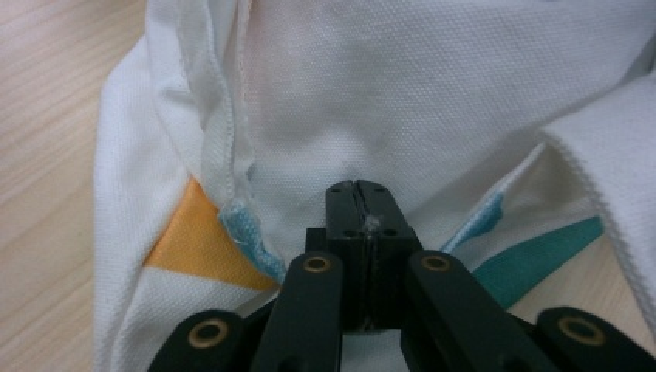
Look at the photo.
The spot at pixel column 235, row 285 sits 8.9 cm from the camera.
The spot at pixel column 17, row 28 sits 16.3 cm from the camera.
The spot at pixel column 51, row 68 sits 15.1 cm from the camera.
The spot at pixel column 344, row 154 sits 10.3 cm from the camera.
The spot at pixel column 437, row 290 sits 6.2 cm from the camera.
The spot at pixel column 288, row 140 sits 10.7 cm from the camera.
The straight-line distance between the spot at pixel column 344, row 154 and the spot at pixel column 437, row 290 is 5.3 cm.
